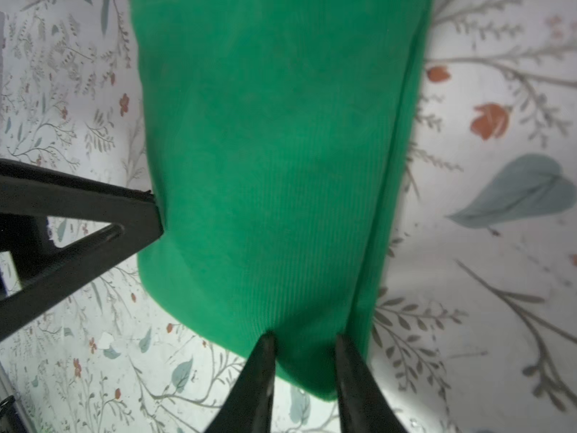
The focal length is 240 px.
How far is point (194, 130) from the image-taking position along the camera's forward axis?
113 millimetres

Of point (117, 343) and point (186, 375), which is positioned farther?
point (117, 343)

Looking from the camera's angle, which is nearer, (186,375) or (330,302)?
(330,302)

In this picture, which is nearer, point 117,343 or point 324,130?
point 324,130

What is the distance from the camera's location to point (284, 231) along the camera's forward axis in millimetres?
100

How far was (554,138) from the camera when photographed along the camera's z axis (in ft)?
0.225

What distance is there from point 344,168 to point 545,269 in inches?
2.82

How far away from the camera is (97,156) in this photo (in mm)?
238

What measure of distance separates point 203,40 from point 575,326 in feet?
0.571

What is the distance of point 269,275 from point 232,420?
49 millimetres

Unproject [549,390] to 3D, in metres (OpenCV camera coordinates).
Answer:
(0.082, 0.052, 0.071)

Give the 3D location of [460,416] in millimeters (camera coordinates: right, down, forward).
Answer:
(63, 68, 84)

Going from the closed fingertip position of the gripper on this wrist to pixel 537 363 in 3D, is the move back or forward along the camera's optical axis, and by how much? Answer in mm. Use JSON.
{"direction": "back", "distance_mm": 23}

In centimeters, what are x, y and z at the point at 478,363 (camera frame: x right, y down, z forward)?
(6.7, 4.8, 8.1)

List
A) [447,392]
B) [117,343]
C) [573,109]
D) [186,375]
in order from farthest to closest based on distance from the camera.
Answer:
[117,343]
[186,375]
[447,392]
[573,109]

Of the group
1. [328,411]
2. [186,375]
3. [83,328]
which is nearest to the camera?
[328,411]

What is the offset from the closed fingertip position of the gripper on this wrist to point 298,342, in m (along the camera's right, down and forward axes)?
(-0.002, 0.001, 0.006)

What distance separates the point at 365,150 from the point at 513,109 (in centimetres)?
4.9

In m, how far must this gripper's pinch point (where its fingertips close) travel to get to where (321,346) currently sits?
0.010

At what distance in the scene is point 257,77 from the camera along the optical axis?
0.325ft

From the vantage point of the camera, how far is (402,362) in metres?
0.095

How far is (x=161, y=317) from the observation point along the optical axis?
186 millimetres

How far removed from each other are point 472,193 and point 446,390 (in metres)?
0.069

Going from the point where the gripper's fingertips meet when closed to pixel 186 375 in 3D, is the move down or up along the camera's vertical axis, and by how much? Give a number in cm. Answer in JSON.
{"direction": "down", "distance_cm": 5.2}

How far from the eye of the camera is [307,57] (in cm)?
9.1

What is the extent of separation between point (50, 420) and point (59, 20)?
0.430 metres

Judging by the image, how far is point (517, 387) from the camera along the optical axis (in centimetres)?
7.5
